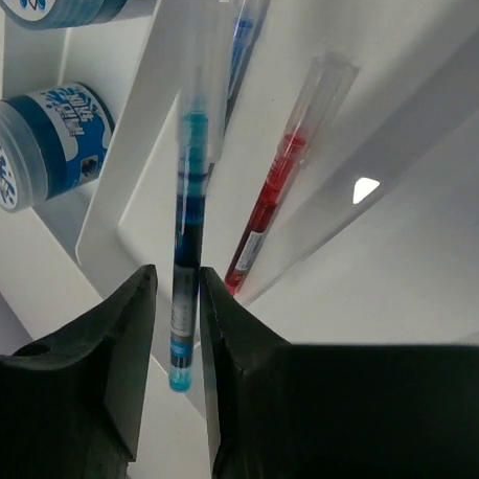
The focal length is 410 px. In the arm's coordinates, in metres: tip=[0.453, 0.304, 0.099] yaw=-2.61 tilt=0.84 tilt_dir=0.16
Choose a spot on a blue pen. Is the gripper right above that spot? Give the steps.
Blue pen: at (184, 291)
Where the gripper would land: (288, 208)
Gap right in the picture ≈ 0.006 m (as if seen from straight overhead; perspective puts the point's pixel left of the landing spot)
Gap up in the picture ≈ -0.001 m
Picture right, in the arm's axes = (cos(yaw), sin(yaw)) = (cos(-2.61), sin(-2.61)) = (-0.862, -0.507)
Picture up, in the arm's axes = (-sin(yaw), cos(yaw)) = (0.507, -0.862)
Move = gap right × picture right + gap up × picture up = 0.006 × (-0.862, -0.507) + (-0.001) × (0.507, -0.862) = (-0.006, -0.002) m
New position = tip + move = (0.453, 0.304) + (-0.006, -0.002) = (0.447, 0.302) m
Length of the move = √((-0.006)² + (-0.002)²) = 0.006 m
Lined up (within 0.02 m)? 0.006 < 0.02, so yes
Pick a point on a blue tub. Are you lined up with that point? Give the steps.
Blue tub: at (47, 150)
Where the gripper would land: (288, 208)
Gap right in the picture ≈ -0.124 m
Gap up in the picture ≈ 0.007 m
Picture right, in the arm's axes = (cos(yaw), sin(yaw)) = (cos(-2.61), sin(-2.61)) = (-0.862, -0.507)
Picture up, in the arm's axes = (-sin(yaw), cos(yaw)) = (0.507, -0.862)
Move = gap right × picture right + gap up × picture up = -0.124 × (-0.862, -0.507) + 0.007 × (0.507, -0.862) = (0.110, 0.057) m
New position = tip + move = (0.453, 0.304) + (0.110, 0.057) = (0.563, 0.361) m
Length of the move = √(0.110² + 0.057²) = 0.124 m
Lined up (within 0.02 m)? 0.124 ≥ 0.02, so no
